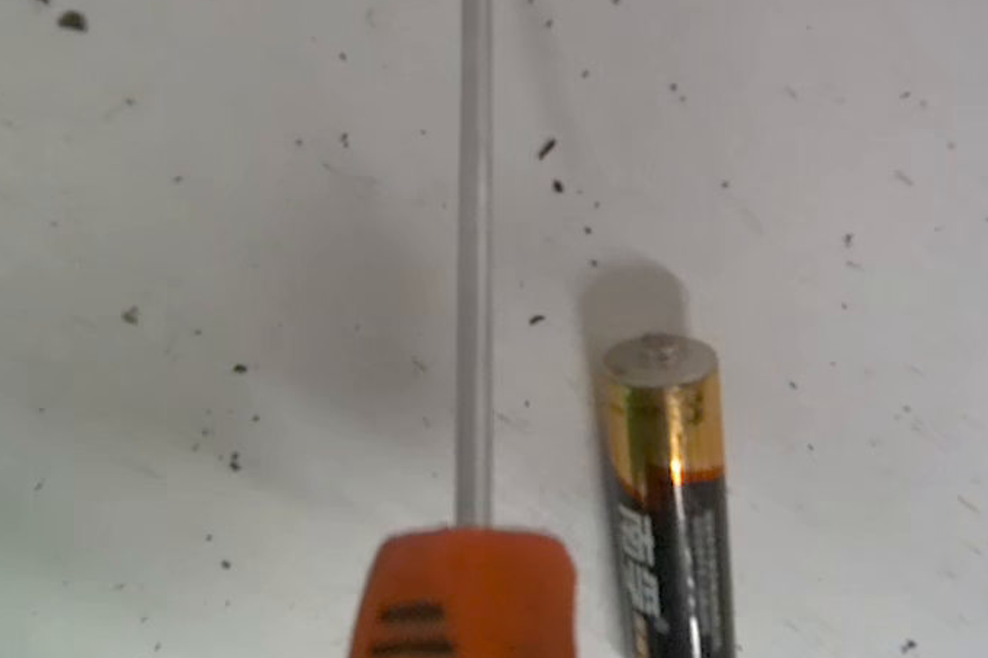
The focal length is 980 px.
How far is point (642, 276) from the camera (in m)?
0.124
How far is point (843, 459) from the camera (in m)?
0.135
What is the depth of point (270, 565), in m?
0.127
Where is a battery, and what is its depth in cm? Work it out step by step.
Pixel: (670, 535)
Edges: (611, 541), (728, 531)
Span in the image = √((728 − 611)² + (541 − 531)²) = 117 px
Physical span ≈ 1.5 cm
Depth = focal length × physical span / span in the image = 980 × 1.5 / 117 = 12.6 cm
